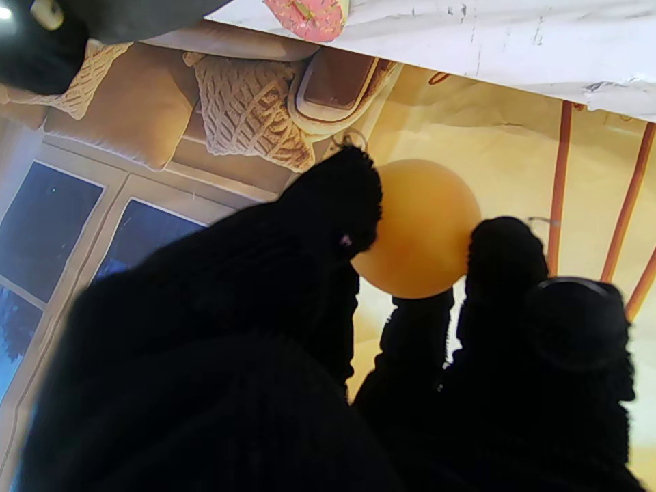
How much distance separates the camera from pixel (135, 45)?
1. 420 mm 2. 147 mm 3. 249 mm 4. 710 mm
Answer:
4
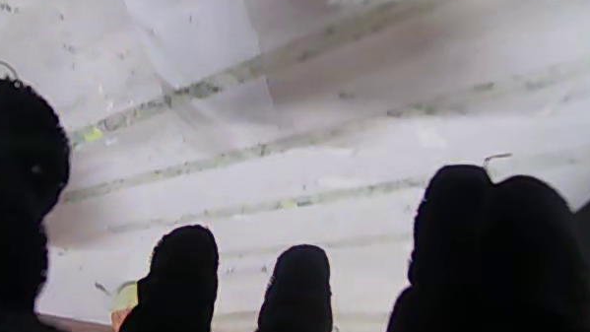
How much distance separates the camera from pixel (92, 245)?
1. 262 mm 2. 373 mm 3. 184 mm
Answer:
2
